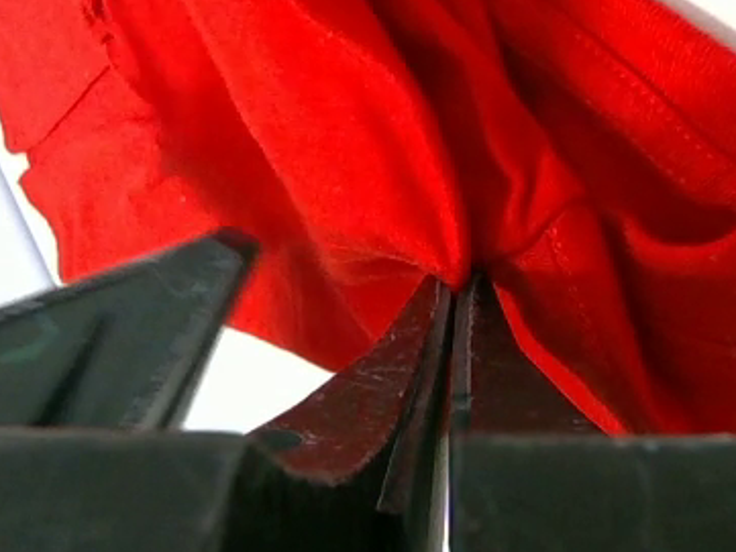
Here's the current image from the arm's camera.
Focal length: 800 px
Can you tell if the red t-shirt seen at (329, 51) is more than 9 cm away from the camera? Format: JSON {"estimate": true}
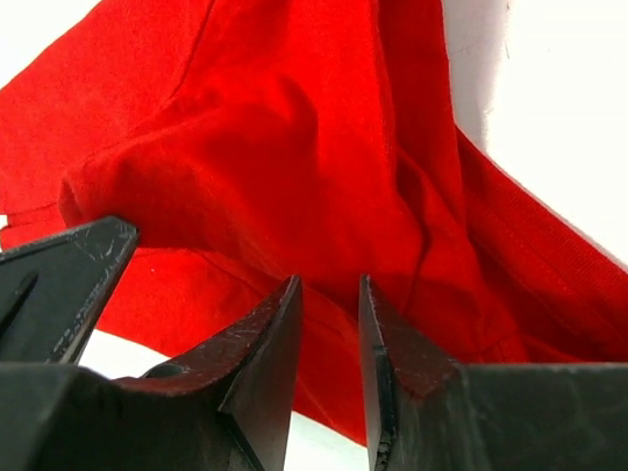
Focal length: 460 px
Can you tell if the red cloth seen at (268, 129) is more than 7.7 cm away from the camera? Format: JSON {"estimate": true}
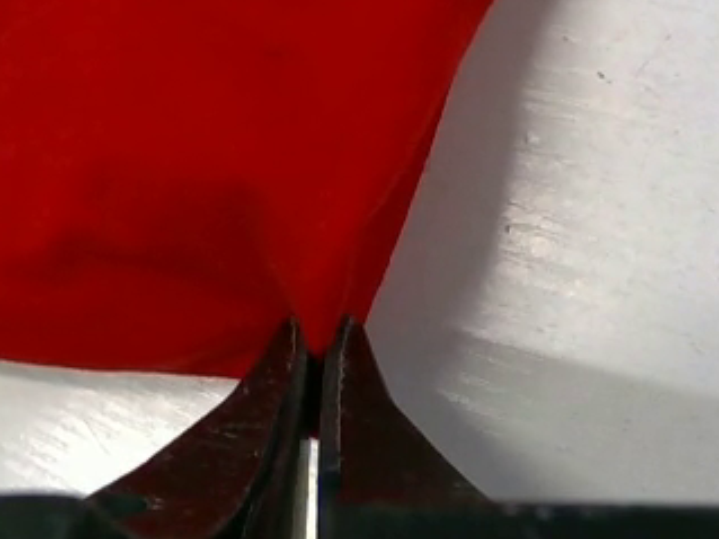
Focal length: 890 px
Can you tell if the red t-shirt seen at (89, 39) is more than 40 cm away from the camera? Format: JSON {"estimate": false}
